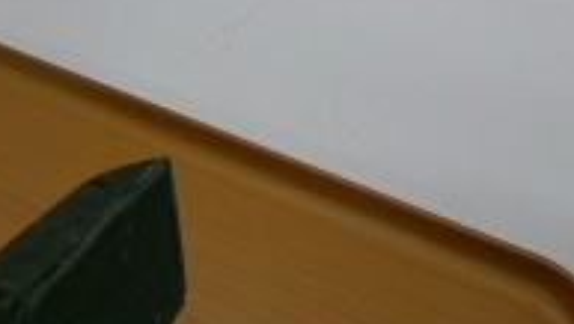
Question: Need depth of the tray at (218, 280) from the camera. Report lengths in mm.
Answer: Estimated at 239 millimetres.

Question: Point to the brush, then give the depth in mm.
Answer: I don't see the brush anywhere in the frame.

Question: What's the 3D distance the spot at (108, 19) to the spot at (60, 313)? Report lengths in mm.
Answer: Estimated: 331 millimetres.

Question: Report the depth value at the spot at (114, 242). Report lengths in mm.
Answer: That's 79 millimetres.

